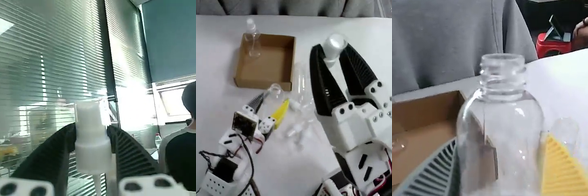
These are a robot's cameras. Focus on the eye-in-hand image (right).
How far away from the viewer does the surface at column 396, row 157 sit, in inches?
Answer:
12.2
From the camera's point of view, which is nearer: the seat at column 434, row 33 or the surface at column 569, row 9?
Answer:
seat at column 434, row 33
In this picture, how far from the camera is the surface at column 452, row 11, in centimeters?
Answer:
39.5
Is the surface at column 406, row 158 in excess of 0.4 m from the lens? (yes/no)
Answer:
no
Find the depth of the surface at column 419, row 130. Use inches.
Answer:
14.1
